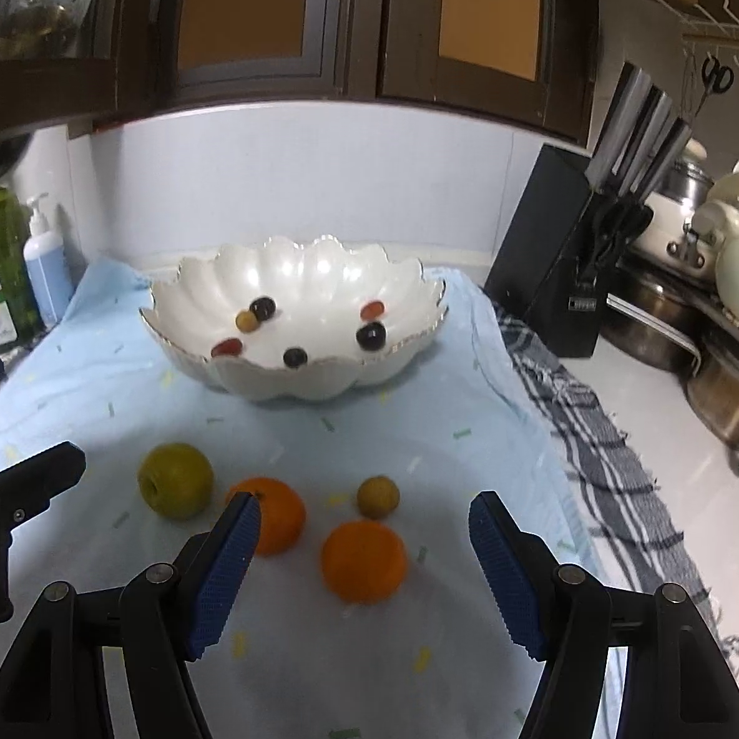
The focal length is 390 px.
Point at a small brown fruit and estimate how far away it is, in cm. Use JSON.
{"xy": [377, 495], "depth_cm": 21.9}
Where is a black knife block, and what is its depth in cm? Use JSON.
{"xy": [565, 262], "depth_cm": 33.7}
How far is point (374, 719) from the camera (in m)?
0.13
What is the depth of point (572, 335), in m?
0.38
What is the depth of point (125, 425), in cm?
26.5
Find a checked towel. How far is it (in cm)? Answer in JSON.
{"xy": [597, 436], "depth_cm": 29.6}
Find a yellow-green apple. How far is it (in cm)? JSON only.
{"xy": [175, 480], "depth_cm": 19.4}
